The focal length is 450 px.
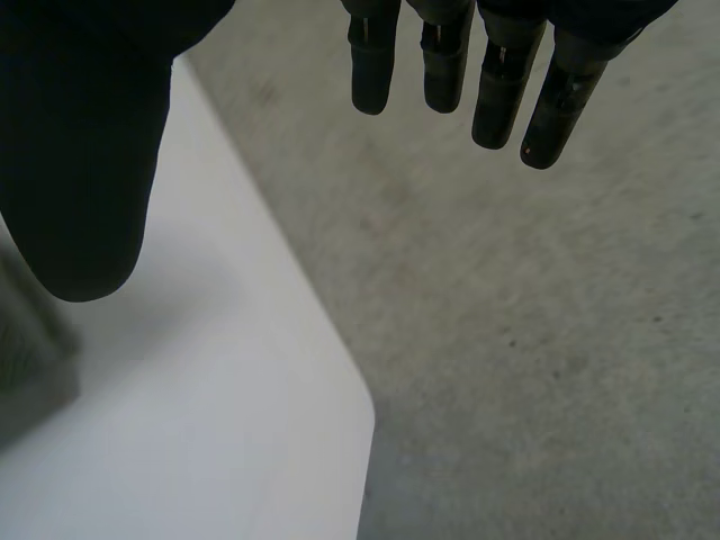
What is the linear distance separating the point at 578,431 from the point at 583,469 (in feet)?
0.209

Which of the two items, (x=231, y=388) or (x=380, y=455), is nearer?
(x=231, y=388)

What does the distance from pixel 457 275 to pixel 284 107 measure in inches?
12.06

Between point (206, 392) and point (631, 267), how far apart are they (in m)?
0.513

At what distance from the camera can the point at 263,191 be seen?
0.582 m

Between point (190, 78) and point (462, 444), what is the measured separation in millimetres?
619

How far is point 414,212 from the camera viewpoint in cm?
56.5

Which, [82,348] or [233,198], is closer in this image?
[82,348]

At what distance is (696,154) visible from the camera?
503 mm

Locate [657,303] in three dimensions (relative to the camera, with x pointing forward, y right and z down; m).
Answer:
(0.553, 0.379, 0.046)

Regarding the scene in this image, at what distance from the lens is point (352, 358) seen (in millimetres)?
629

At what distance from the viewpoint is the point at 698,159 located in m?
0.504

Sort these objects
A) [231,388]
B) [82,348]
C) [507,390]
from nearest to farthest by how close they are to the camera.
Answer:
1. [82,348]
2. [231,388]
3. [507,390]

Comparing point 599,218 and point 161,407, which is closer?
point 161,407

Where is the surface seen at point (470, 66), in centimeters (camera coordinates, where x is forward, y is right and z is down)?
(51.1, 13.3, -23.1)

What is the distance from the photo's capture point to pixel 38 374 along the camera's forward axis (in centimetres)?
20.7

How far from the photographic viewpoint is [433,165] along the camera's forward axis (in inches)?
21.52

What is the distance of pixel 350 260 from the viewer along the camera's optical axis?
1.947 ft

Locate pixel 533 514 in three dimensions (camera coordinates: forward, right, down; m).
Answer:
(0.660, 0.267, 0.373)

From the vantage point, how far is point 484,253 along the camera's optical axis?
0.567 meters

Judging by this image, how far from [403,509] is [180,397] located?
1.762 ft

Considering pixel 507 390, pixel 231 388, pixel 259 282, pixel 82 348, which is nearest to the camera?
pixel 82 348

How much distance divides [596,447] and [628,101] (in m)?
0.457
